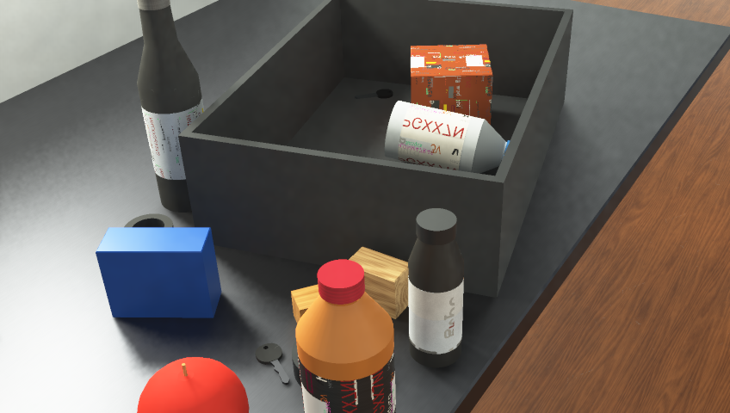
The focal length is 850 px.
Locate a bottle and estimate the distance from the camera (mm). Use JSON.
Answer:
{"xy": [346, 346], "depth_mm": 541}

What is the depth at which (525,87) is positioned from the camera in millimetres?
1064

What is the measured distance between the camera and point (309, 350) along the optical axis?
54.9 cm

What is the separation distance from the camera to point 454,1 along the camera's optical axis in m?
1.04

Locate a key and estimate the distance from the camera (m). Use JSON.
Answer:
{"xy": [272, 359], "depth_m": 0.696}

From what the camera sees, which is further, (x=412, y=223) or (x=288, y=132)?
(x=288, y=132)

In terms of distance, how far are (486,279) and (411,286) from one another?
0.384ft

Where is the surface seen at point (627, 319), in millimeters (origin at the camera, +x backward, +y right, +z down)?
(-1875, 579, 249)

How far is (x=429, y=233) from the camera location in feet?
2.04

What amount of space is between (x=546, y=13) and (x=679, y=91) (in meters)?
0.21

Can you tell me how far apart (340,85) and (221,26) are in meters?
0.30

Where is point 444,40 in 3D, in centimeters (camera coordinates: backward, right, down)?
(-106.7, 10.0, -20.8)

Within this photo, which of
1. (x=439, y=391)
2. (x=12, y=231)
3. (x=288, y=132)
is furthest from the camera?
(x=288, y=132)

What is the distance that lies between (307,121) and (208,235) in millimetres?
344

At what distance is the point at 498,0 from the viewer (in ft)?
4.50

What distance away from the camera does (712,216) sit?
86.27 inches

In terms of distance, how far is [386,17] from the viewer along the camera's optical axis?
107.7cm

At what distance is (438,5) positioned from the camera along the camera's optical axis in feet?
3.43

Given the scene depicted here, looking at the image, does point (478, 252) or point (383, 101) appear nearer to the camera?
point (478, 252)
